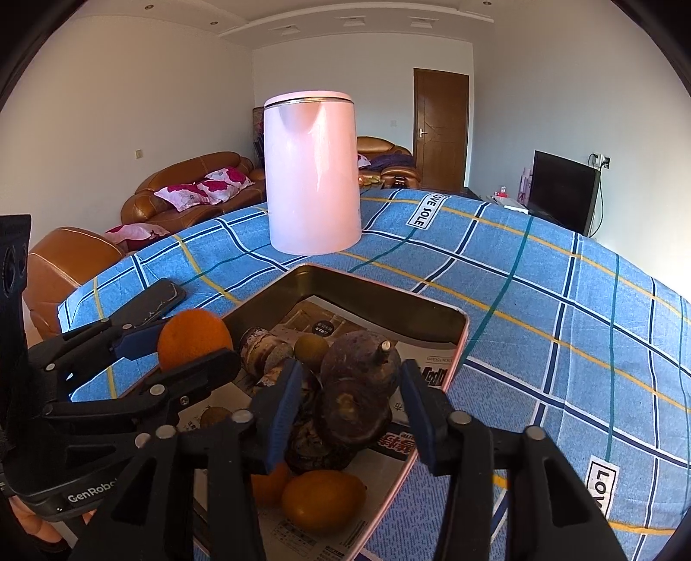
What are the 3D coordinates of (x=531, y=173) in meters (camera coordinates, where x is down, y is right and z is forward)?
(-1.012, 1.488, 1.607)

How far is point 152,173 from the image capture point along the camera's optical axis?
2011mm

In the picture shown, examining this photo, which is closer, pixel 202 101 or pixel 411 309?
pixel 411 309

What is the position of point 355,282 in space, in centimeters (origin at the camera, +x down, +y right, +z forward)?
(-1.2, 0.5, 21.4)

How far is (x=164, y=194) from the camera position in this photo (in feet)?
5.721

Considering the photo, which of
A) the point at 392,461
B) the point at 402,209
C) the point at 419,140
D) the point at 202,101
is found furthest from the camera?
the point at 419,140

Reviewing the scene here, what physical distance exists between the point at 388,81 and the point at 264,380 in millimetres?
4429

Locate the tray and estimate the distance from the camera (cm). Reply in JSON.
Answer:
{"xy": [389, 298], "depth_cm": 20.2}

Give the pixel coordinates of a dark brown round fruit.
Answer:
(359,391)

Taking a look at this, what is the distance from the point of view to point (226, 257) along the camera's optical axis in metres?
0.345

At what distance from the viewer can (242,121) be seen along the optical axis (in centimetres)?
321.0

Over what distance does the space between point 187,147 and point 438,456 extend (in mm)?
3561

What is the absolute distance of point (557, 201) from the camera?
123.3 centimetres

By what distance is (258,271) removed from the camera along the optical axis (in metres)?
0.306

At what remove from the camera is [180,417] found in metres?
0.146

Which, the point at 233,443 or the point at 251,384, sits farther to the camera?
the point at 251,384

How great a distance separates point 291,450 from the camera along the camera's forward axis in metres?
0.119

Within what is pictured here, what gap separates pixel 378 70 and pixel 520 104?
231.5cm

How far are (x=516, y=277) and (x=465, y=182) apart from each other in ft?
14.351
